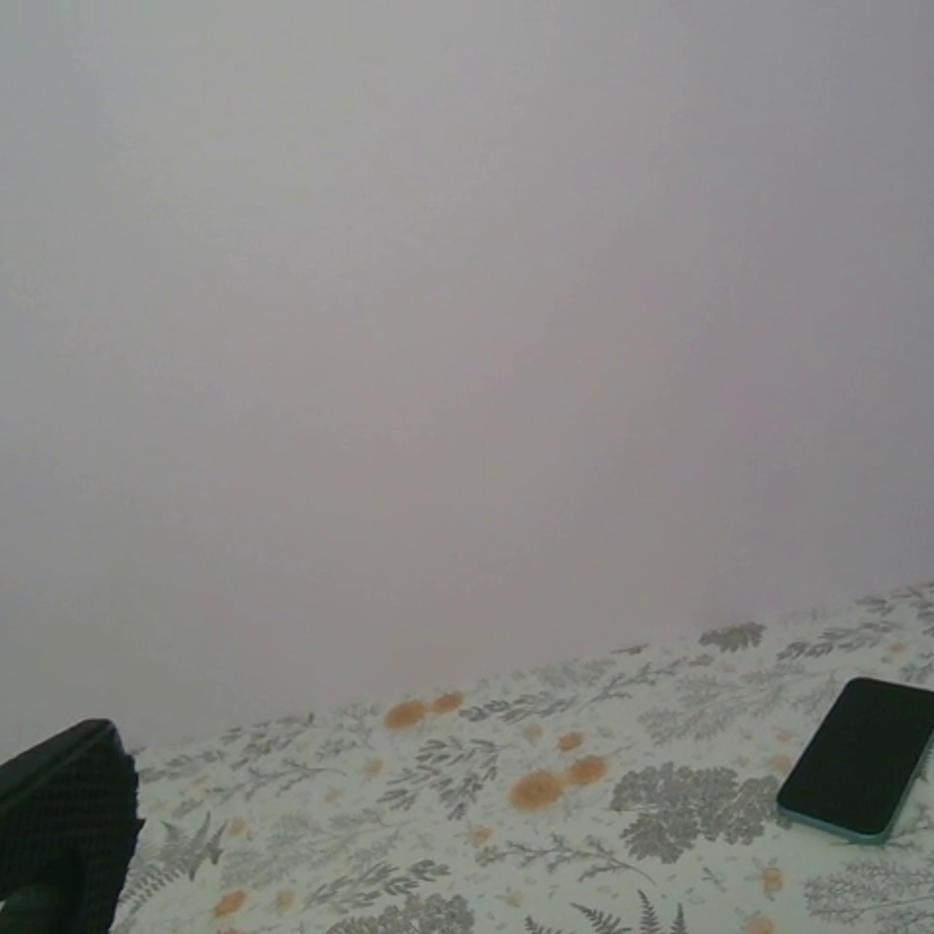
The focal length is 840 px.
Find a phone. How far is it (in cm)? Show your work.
Position in the image: (853, 777)
Endpoints: (815, 733), (914, 778)
Span in pixels = √((914 − 815)² + (778 − 733)²) = 109 px
Real span ≈ 6.9 cm
Distance from the camera = focal length × real span / span in pixels = 840 × 6.9 / 109 = 53.2 cm
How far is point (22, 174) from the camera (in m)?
0.614
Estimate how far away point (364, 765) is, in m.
0.703
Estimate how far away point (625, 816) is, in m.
0.574
